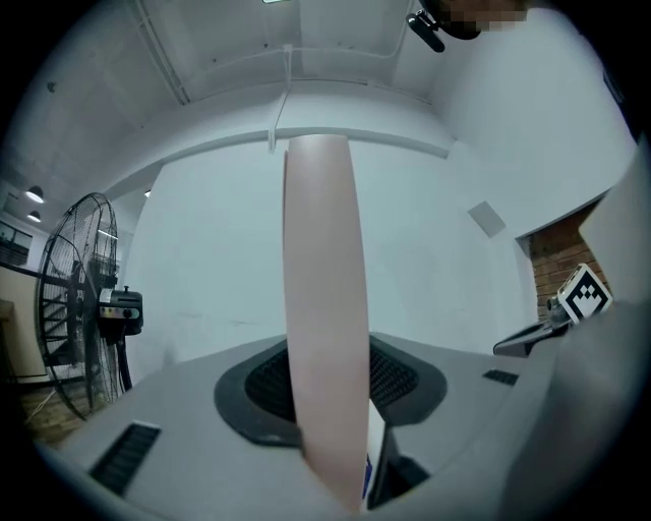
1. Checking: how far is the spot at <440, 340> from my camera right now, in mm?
537 mm.
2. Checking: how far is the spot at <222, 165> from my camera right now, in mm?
756 mm.
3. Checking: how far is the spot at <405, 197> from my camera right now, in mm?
725 mm.
